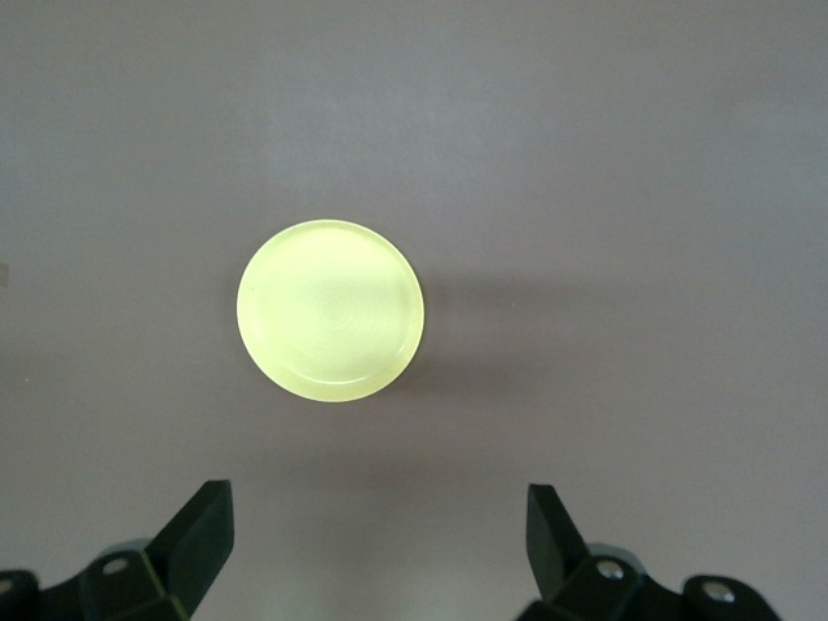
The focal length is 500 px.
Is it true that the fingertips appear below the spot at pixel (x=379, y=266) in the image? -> yes
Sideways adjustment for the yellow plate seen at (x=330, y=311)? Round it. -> left 7 centimetres
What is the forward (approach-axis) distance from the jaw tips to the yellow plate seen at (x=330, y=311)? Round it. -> 36 centimetres
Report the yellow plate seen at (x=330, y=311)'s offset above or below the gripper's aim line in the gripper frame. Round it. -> up 2 centimetres
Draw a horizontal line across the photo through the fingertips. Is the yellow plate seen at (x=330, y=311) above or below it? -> above
